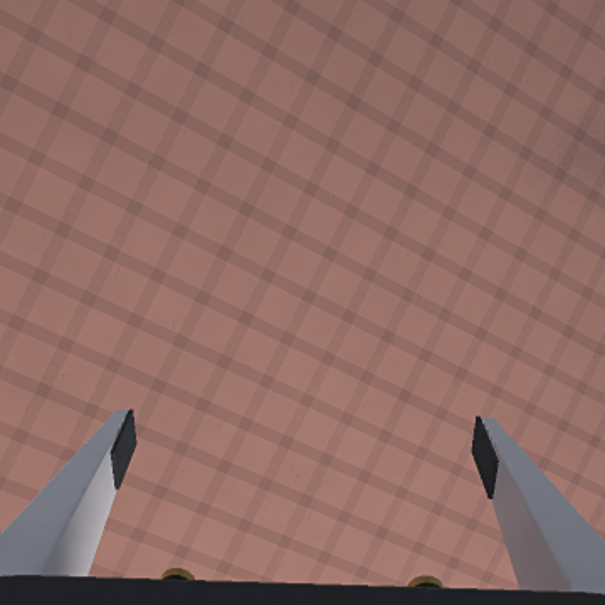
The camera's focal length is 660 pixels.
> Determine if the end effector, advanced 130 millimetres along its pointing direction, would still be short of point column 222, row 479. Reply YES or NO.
YES.
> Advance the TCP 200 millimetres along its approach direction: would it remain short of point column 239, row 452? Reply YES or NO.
YES.
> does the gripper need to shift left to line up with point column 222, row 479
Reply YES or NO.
YES.
